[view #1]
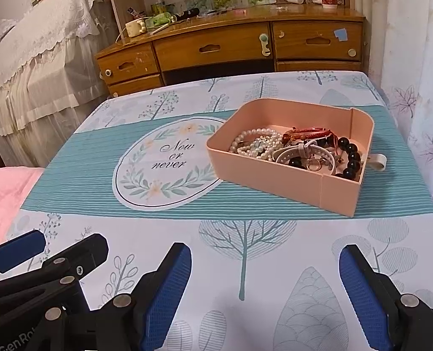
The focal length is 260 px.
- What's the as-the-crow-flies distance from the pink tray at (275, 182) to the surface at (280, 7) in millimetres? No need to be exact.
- about 1111 mm
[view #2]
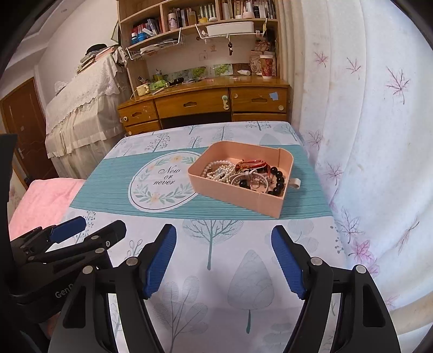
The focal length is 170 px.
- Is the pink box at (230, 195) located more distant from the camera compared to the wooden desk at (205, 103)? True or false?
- false
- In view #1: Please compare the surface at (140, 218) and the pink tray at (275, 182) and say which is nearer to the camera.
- the pink tray at (275, 182)
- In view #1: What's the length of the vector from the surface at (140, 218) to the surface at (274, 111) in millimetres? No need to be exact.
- about 233 mm
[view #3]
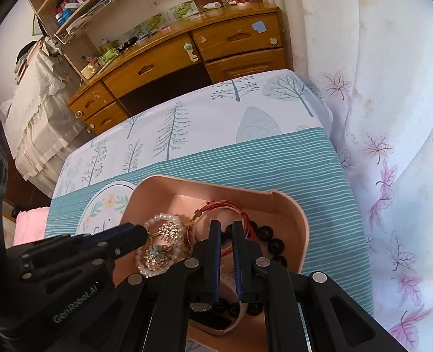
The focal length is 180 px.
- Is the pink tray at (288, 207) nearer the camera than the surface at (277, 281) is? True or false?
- false
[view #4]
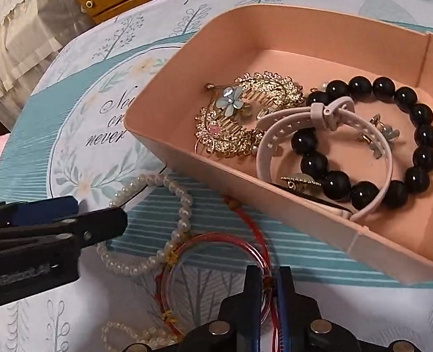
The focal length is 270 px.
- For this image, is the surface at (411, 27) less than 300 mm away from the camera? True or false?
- true
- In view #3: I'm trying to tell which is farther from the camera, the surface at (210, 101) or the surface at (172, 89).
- the surface at (172, 89)
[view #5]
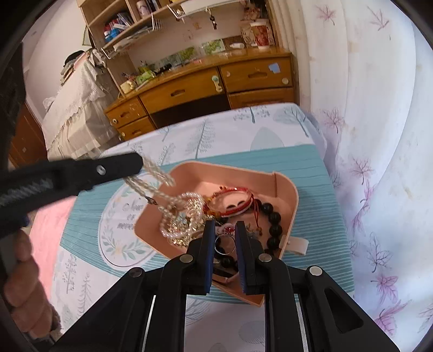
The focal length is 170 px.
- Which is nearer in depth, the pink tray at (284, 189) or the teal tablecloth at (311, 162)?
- the pink tray
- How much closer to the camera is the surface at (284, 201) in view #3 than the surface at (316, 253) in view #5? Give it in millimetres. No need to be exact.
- 22 mm
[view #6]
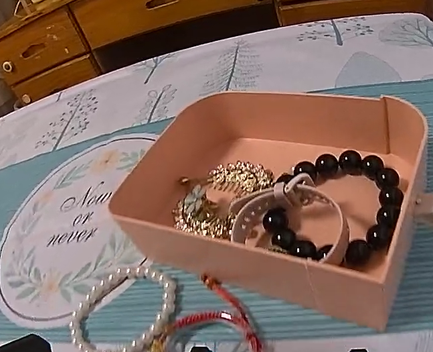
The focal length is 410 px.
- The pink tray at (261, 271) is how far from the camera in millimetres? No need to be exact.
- about 203 mm
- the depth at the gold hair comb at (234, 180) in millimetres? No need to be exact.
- about 296 mm
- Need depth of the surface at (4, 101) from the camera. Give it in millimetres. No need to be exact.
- about 1254 mm
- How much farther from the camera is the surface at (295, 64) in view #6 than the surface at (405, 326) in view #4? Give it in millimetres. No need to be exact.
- 321 mm
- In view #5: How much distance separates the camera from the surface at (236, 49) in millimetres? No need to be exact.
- about 851 mm
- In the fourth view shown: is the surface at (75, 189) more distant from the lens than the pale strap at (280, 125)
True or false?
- true
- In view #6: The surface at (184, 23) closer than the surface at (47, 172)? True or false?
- false
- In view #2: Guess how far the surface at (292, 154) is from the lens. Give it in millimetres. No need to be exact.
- about 383 mm
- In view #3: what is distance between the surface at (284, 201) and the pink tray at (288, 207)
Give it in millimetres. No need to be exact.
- about 8 mm
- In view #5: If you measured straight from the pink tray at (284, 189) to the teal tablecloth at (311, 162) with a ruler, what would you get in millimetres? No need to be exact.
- about 90 mm
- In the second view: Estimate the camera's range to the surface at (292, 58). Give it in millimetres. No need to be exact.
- about 665 mm
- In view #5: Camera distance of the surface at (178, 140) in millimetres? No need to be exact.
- about 369 mm
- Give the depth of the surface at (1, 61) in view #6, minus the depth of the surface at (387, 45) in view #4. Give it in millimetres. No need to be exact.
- 975 mm
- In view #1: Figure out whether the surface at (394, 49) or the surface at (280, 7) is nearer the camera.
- the surface at (394, 49)
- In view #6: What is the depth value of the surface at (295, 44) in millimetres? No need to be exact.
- about 443 mm
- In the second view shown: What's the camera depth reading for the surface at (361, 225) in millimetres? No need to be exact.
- about 295 mm
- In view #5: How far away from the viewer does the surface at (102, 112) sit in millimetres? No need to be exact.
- about 922 mm
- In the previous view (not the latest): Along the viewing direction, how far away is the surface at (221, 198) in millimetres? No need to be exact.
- about 236 mm
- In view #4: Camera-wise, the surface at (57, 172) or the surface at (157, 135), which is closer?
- the surface at (157, 135)
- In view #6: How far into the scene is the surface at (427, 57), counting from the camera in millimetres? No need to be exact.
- about 353 mm
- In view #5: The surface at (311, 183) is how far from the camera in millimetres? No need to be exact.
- about 210 mm
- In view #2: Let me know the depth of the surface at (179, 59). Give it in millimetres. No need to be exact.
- about 1137 mm
